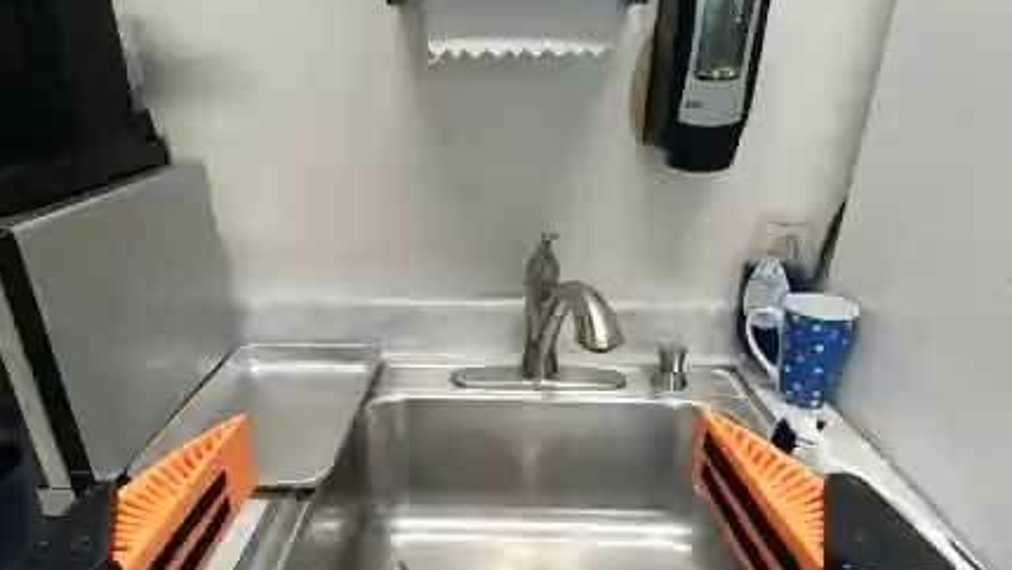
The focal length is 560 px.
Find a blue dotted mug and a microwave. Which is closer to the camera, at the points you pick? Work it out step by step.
Blue dotted mug: pixel (815, 323), depth: about 72.1 cm
Microwave: pixel (52, 330), depth: about 51.8 cm
Compare the depths: 51.8 < 72.1
Closer: microwave
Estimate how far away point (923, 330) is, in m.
0.629
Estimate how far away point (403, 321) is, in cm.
90.8
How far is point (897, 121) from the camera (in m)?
0.675
